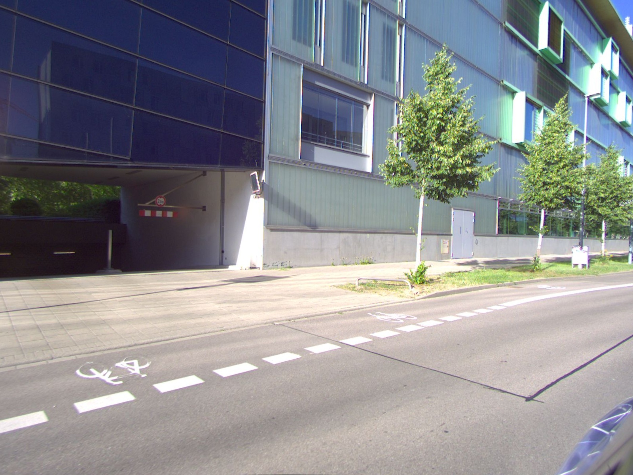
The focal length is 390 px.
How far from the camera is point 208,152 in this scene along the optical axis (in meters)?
11.8

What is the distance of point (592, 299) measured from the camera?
1068cm

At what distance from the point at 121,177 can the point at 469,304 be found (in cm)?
1663

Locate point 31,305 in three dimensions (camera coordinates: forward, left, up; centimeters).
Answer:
(665, 506, -116)

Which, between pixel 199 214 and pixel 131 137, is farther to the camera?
pixel 199 214

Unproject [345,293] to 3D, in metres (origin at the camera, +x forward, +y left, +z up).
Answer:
(9.87, -0.70, -1.33)

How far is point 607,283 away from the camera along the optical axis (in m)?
14.7

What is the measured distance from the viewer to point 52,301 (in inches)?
279

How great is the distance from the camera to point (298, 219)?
1452 cm

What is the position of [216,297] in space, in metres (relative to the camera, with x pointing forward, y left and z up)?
(8.32, 2.15, -1.24)

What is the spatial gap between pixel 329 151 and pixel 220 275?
693 cm

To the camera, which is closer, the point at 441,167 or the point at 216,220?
the point at 441,167

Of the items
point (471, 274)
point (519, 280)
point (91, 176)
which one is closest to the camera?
point (519, 280)

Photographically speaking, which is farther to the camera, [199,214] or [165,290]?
[199,214]

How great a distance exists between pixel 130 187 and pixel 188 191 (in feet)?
27.7

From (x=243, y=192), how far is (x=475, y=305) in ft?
26.7

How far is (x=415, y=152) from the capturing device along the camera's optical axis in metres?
12.3

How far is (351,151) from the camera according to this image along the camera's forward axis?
1647 centimetres

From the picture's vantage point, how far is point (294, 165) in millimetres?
14313

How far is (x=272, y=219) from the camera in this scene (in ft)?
44.7

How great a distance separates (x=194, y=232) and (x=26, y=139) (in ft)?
27.6

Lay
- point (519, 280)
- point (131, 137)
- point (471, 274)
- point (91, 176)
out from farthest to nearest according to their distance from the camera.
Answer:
1. point (91, 176)
2. point (471, 274)
3. point (519, 280)
4. point (131, 137)

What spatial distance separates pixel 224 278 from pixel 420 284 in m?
5.72
